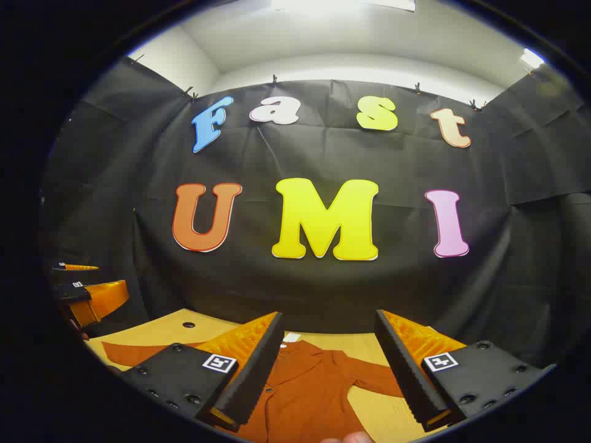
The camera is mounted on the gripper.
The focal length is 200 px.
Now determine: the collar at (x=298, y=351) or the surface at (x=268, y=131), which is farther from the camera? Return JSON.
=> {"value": "surface at (x=268, y=131)"}
